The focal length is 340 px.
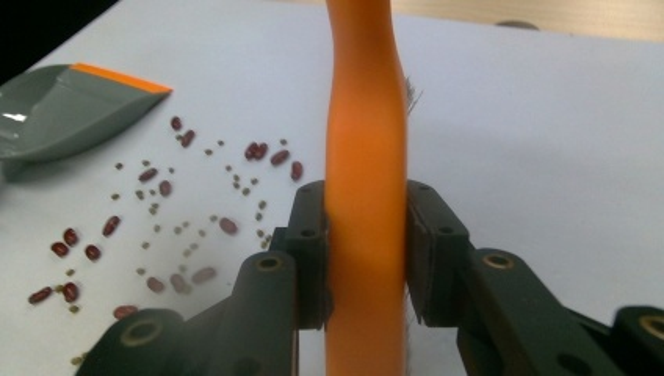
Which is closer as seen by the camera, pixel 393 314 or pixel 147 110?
pixel 393 314

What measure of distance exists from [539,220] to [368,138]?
164 mm

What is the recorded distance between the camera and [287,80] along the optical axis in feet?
1.06

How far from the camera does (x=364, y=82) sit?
0.09m

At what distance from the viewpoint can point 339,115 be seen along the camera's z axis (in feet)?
0.30

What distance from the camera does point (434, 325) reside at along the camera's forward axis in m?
0.08

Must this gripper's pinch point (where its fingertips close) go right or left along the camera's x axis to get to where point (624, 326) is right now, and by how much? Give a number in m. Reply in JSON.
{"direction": "right", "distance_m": 0.040}

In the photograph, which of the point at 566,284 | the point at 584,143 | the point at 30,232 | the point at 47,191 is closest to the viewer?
the point at 566,284

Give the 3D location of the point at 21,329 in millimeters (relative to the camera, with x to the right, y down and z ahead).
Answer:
(-209, 96, 229)

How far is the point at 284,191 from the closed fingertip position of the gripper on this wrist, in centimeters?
14.4

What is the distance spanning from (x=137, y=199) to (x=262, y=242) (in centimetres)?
12.4

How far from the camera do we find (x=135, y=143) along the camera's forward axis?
317 mm

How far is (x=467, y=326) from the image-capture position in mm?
71

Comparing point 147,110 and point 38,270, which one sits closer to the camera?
point 38,270

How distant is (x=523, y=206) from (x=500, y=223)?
0.02m

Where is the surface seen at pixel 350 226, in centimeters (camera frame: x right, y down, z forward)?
(0.5, 1.0, 8.8)

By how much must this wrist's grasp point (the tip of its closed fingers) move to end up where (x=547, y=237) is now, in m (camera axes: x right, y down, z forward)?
(0.115, 0.022, 0.082)

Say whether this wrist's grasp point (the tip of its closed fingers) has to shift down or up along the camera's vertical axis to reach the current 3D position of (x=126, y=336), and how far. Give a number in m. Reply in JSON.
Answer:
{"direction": "down", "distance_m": 0.018}

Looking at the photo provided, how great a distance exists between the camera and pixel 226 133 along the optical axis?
29.8cm

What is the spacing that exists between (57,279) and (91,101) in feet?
0.69

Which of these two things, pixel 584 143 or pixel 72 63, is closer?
pixel 584 143

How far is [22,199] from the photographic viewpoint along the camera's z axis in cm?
30.4

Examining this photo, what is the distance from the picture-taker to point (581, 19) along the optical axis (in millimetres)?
309

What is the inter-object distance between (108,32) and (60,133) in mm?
200

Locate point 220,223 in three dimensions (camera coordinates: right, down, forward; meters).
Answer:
(-0.079, 0.026, 0.242)

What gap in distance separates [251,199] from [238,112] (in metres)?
0.10

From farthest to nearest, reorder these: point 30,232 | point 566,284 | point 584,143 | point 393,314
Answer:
point 30,232 > point 584,143 > point 566,284 > point 393,314
